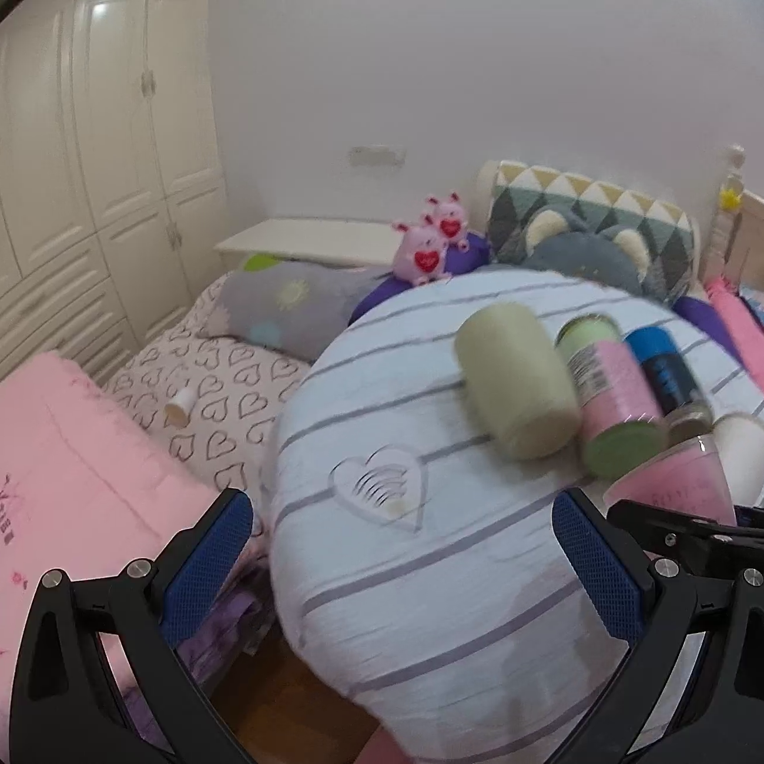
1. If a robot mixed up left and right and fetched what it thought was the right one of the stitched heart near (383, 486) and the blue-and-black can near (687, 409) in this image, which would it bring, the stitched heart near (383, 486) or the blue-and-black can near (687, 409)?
the stitched heart
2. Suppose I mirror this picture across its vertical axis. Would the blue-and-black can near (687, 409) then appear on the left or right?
left
